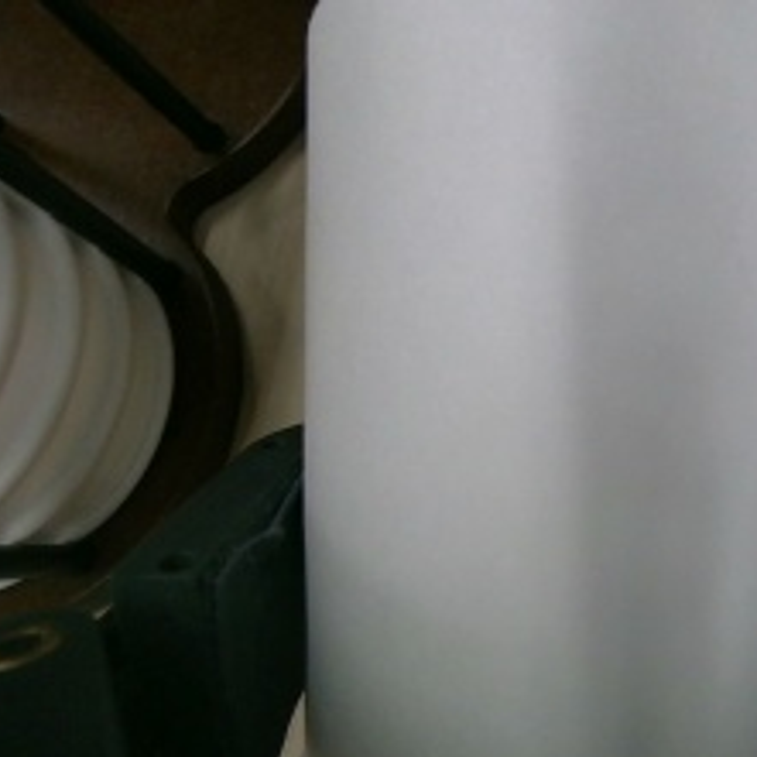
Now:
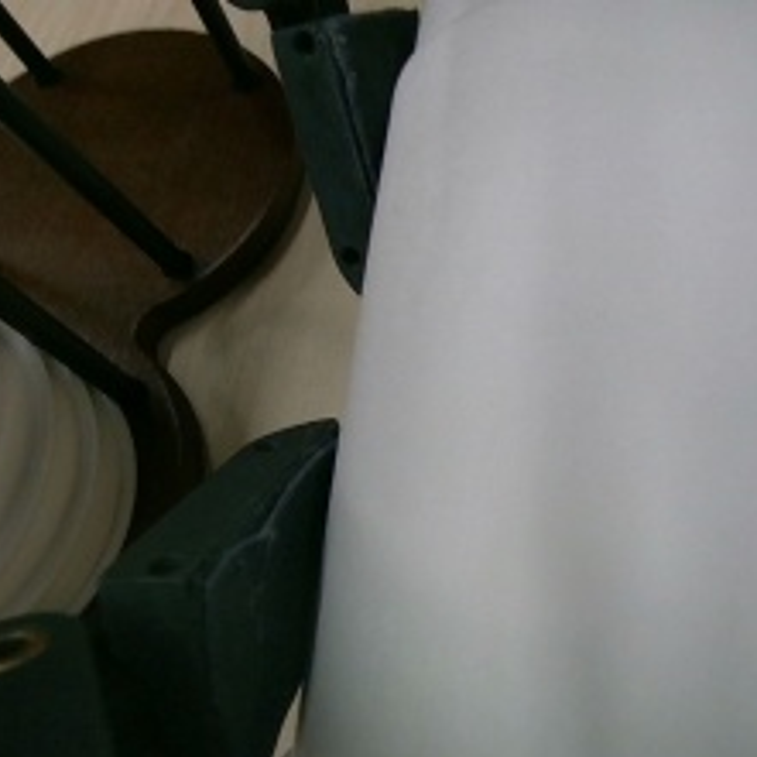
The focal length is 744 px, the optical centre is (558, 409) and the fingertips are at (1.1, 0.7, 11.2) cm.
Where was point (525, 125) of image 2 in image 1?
out of view
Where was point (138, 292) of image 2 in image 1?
[170, 168]
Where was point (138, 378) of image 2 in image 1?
[173, 261]
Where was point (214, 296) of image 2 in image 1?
[249, 172]
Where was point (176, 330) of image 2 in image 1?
[211, 209]
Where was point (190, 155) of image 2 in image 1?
[217, 15]
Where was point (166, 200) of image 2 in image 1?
[192, 65]
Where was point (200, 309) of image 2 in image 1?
[236, 187]
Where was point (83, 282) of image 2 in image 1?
[114, 158]
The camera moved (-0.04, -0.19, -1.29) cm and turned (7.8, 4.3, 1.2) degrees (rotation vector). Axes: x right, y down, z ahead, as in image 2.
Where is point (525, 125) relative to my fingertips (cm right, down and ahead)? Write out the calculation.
Same point in image 1: out of view, so can't triangulate
Estimated depth ≈ 6.4 cm
Right of the camera = (x − centre x) × depth ÷ focal length = (525 − 558) × 6.4 ÷ 744 = -0.3 cm
Down from the camera = (y − centre y) × depth ÷ focal length = (125 − 409) × 6.4 ÷ 744 = -2.4 cm
Offset = (right, down, depth) − fingertips = (-0.3, -2.4, 6.4) − (1.1, 0.7, 11.2) = (-1.4, -3.1, -4.8) cm
Between the fingers? no
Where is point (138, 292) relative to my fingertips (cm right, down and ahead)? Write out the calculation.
Same point in image 1: (170, 168)
Lens distortion: small
With the camera's turn undone = (170, 168) rotated by (-7.8, -4.3, -1.2) degrees = (107, 277)
Disparity in x = 107 − 138 = -31 px
Pixels from centre = 107 − 558 = -451 px
Depth = (focal length × move right − pixels from centre × move ahead) ÷ disparity = (744 × (-0.04) − (-451) × (-1.29)) ÷ (-31) = (-29.76 − 581.79) ÷ (-31) = -611.55 ÷ (-31) = 19.7 cm
Right of the camera = (x − centre x) × depth ÷ focal length = (138 − 558) × 19.7 ÷ 744 = -11.1 cm
Down from the camera = (y − centre y) × depth ÷ focal length = (292 − 409) × 19.7 ÷ 744 = -3.1 cm
Offset = (right, down, depth) − fingertips = (-11.1, -3.1, 19.7) − (1.1, 0.7, 11.2) = (-12.2, -3.8, 8.5) cm
Between the fingers? no
